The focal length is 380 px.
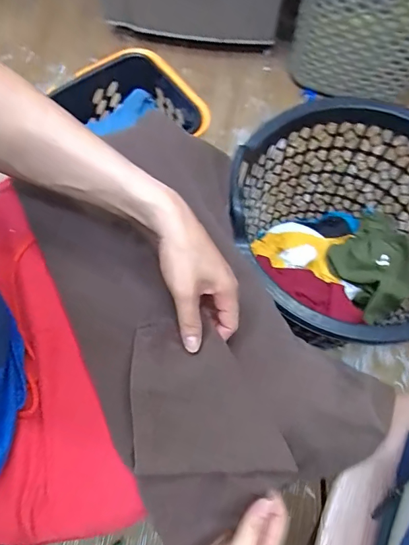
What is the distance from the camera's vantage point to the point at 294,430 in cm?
35.2

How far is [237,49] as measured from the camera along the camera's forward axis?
128.1 centimetres

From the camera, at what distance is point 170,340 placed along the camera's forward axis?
1.221 feet

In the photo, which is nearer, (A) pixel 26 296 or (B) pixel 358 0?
(A) pixel 26 296

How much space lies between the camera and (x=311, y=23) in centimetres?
112.6

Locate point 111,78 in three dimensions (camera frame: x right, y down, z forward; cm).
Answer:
(-19.3, -36.7, 85.7)

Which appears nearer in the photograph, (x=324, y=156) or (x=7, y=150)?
(x=7, y=150)

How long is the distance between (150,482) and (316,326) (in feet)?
1.22

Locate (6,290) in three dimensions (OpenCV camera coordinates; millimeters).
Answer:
(-214, 28, 404)

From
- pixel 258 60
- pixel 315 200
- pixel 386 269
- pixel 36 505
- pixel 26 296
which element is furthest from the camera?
pixel 258 60

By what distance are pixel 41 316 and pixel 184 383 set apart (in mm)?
169

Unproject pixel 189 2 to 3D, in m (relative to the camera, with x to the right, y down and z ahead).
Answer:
(-0.043, -0.666, 1.150)

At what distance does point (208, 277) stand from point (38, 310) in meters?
0.19

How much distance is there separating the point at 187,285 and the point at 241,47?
44.35 inches

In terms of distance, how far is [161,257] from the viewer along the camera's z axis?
364mm

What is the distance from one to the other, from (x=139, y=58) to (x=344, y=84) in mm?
629

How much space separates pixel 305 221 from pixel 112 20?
0.87 meters

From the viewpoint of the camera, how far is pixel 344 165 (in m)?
0.87

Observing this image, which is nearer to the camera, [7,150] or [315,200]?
[7,150]

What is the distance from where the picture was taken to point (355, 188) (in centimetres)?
90.8

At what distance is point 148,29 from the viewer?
125.7 cm

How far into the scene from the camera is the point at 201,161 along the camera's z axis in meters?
0.58

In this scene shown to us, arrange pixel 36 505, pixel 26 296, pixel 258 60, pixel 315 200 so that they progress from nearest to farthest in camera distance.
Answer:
pixel 36 505 → pixel 26 296 → pixel 315 200 → pixel 258 60
